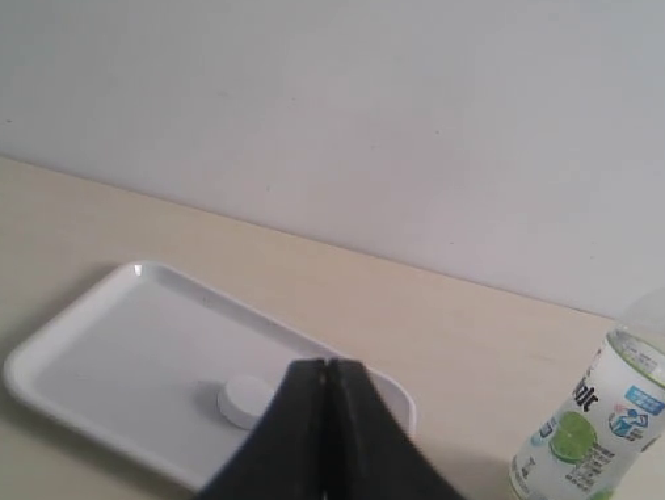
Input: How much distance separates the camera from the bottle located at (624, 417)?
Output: 42.2cm.
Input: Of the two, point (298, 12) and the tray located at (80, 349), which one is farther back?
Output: Point (298, 12).
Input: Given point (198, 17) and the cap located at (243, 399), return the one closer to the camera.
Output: The cap located at (243, 399).
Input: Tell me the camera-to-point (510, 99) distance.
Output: 68.4cm.
